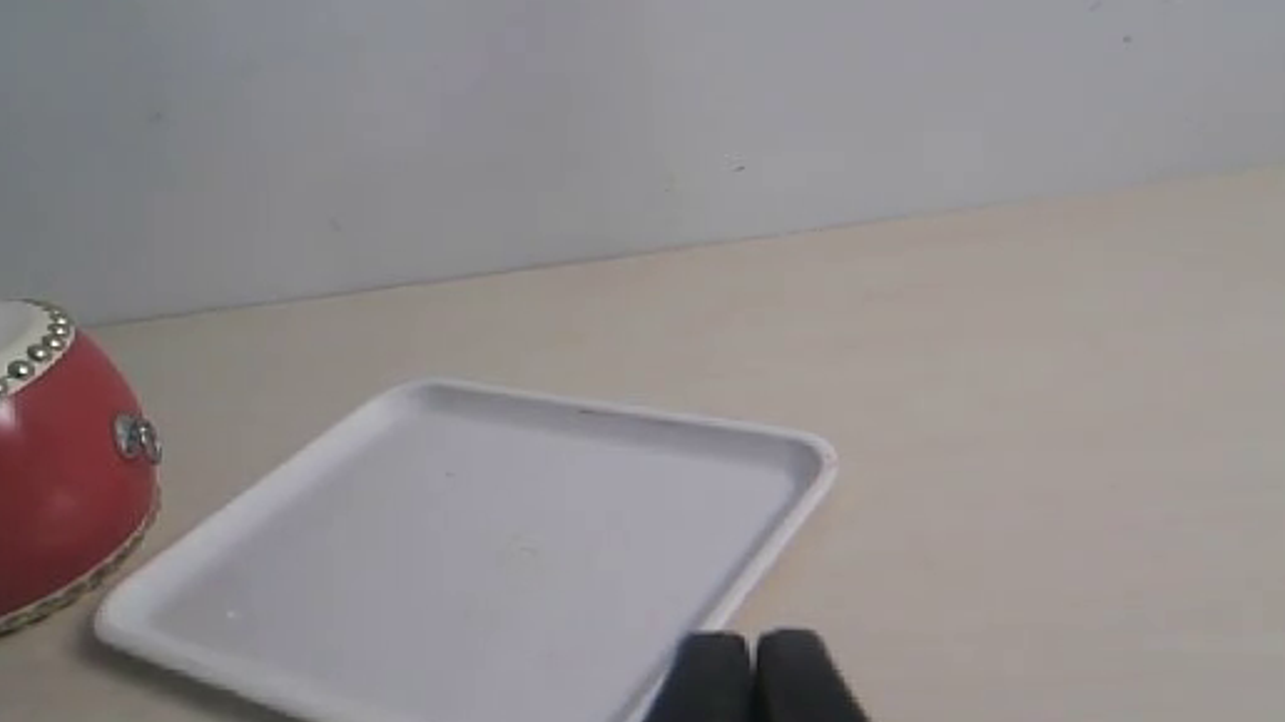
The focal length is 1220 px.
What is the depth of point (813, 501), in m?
0.478
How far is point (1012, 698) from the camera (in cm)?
37.7
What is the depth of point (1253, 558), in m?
0.411
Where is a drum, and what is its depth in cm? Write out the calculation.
Pixel: (51, 436)
Edge pixels: (53, 307), (53, 611)
Span in the image = 611 - 307 = 304 px
Physical span ≈ 13.4 cm
Depth = focal length * physical span / span in the image = 1220 * 13.4 / 304 = 53.8 cm
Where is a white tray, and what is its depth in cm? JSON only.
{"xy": [464, 586], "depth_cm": 48.0}
